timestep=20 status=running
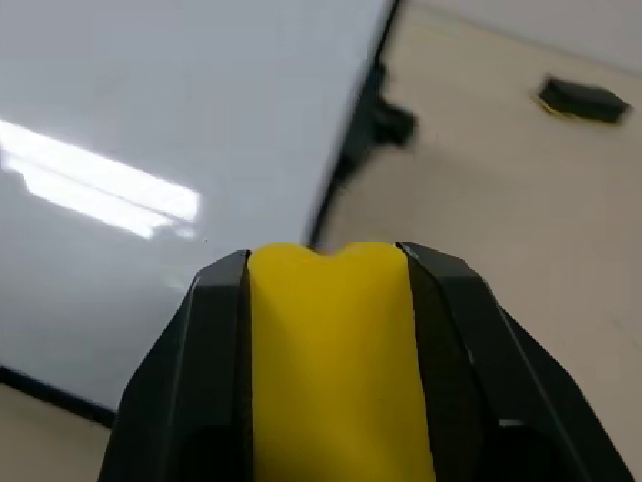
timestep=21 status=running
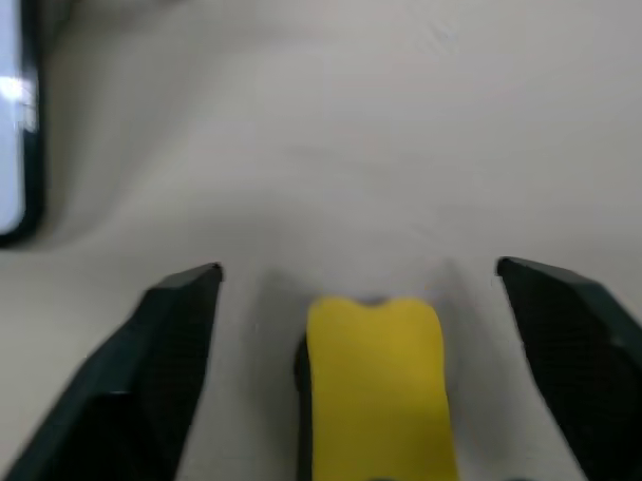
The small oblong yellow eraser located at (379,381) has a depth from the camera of 9.5 centimetres.
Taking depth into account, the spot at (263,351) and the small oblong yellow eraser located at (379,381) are 3.1 centimetres apart.
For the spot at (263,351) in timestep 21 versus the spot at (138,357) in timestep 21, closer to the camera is the spot at (138,357) in timestep 21.
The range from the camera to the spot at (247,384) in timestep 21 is 10.4 centimetres.
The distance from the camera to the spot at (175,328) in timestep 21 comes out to 7.2 centimetres.
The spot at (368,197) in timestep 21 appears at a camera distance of 12.8 centimetres.
